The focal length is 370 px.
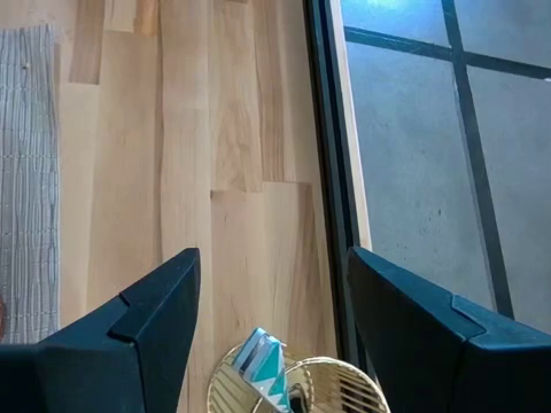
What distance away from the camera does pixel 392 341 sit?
0.273ft

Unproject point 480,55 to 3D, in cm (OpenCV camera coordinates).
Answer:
(91.0, -67.4, 171.7)

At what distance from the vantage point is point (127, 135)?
282 millimetres

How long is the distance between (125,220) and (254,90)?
16.0 cm

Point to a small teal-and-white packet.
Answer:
(258,356)

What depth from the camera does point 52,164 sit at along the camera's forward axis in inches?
10.15

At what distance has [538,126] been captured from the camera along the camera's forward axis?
5.626 feet

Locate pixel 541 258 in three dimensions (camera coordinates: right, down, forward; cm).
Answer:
(103.2, 20.4, 151.7)

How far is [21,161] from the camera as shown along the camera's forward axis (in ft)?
0.82

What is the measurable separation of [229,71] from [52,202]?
18.2 cm

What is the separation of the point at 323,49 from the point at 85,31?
21.1 cm

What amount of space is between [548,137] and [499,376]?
205.5 centimetres

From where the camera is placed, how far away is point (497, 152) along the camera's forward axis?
1591mm

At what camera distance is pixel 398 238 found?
1.32 m

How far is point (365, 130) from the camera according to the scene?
1.40 metres

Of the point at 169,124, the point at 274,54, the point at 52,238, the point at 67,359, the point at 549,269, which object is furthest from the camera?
the point at 549,269

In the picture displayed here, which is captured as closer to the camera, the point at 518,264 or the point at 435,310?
the point at 435,310

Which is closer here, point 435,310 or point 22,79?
point 435,310
